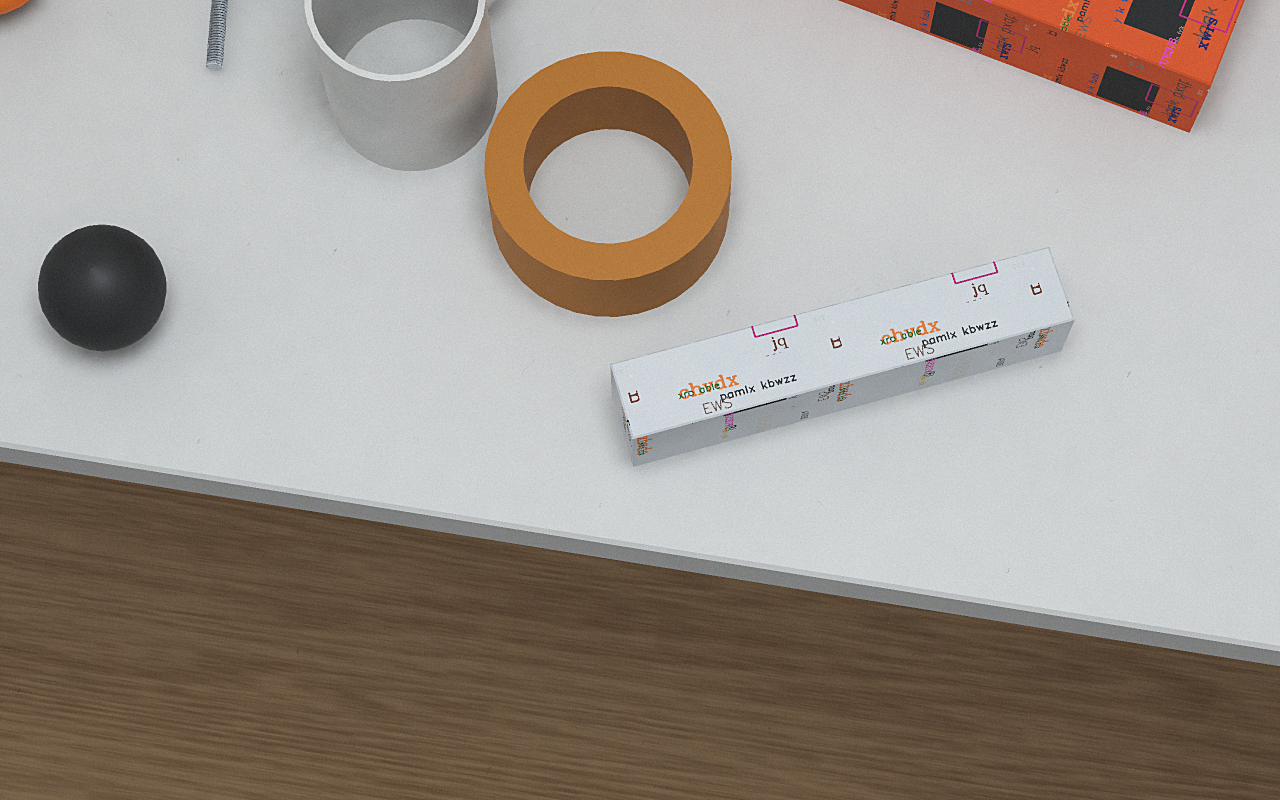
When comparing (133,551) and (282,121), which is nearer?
(282,121)

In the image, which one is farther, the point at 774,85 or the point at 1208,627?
the point at 774,85

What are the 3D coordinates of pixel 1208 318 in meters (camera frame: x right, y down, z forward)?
(0.260, -0.037, 1.266)

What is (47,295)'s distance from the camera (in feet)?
4.016

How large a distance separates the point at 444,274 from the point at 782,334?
0.165 metres

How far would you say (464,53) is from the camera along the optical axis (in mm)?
1202

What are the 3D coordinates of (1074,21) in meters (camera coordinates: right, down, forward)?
(0.196, -0.171, 1.252)

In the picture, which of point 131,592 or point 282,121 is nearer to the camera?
point 282,121

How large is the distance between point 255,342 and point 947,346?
314 mm

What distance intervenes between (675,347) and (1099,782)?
2.677 feet

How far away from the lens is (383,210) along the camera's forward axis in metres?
1.285

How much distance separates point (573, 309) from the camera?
1266 mm

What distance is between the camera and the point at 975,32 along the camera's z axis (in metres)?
1.289

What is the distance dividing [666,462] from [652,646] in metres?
0.718

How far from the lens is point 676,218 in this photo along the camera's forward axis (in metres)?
1.231

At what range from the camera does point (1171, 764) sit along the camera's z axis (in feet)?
6.304

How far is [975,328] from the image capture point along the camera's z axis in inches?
47.98
